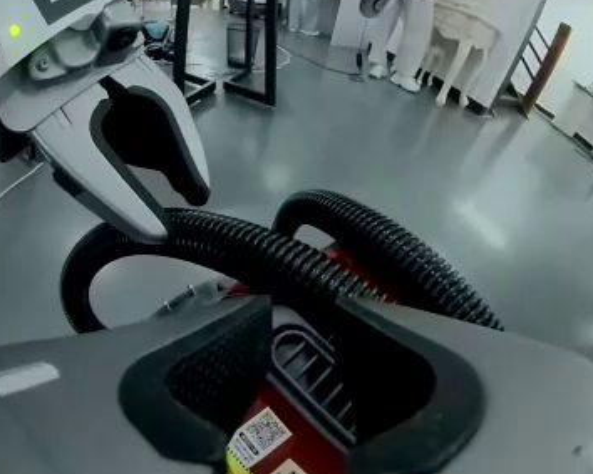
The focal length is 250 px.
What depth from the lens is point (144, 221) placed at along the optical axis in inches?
5.19

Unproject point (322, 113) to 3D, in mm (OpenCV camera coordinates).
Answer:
(142, -666, 1260)

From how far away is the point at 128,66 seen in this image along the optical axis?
0.12 metres

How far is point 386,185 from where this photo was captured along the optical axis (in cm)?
98.2

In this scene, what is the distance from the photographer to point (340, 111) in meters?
1.31

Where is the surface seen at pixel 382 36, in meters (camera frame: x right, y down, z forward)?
(0.729, -1.623, 1.601)

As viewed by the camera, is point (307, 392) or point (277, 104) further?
point (277, 104)

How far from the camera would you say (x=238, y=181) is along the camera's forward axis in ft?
2.80

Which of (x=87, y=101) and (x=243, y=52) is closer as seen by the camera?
(x=87, y=101)

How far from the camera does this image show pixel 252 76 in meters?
1.39

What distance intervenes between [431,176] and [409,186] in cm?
18.5

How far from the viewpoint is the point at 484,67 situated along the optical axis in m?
1.56

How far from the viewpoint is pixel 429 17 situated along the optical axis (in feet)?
4.34

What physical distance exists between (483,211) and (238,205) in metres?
1.04

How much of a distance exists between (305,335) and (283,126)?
3.633 feet

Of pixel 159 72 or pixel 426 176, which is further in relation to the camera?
pixel 426 176

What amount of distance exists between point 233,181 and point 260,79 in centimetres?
96.1

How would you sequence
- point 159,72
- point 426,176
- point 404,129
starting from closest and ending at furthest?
point 159,72 → point 426,176 → point 404,129

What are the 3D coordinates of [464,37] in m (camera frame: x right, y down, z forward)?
(1.292, -1.419, 1.298)

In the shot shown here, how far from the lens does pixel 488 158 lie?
1.33 meters

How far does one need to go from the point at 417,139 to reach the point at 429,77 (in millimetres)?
1410

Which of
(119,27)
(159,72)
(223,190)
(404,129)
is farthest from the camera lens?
(404,129)

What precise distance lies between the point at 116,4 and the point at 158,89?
0.06 m
